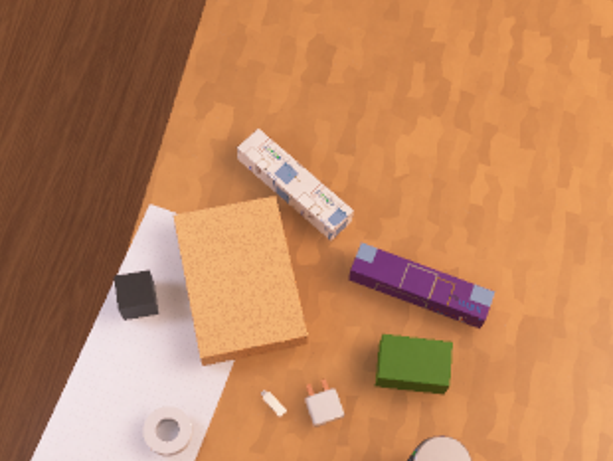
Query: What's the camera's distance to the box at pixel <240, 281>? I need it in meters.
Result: Around 1.32 meters
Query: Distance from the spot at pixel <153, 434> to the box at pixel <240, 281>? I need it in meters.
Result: Around 0.24 meters
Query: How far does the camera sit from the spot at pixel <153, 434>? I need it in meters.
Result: Around 1.26 meters
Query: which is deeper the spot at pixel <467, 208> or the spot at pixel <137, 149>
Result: The spot at pixel <137, 149>
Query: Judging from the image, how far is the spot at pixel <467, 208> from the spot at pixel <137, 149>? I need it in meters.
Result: Around 1.00 meters
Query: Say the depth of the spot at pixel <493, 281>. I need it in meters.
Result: Around 1.37 meters
